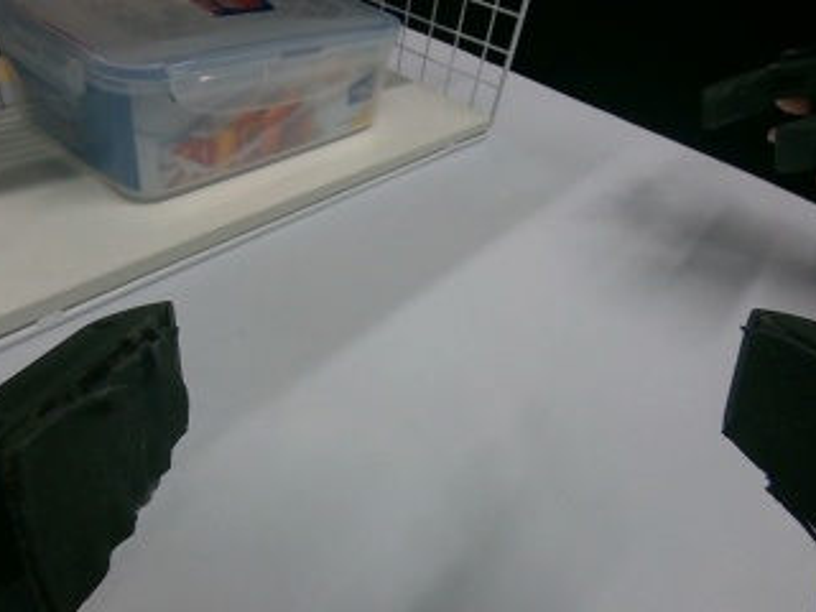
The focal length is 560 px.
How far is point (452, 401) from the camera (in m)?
0.23
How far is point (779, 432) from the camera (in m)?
0.08
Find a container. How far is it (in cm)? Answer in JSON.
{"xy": [192, 87], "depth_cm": 24.0}
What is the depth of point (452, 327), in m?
0.26
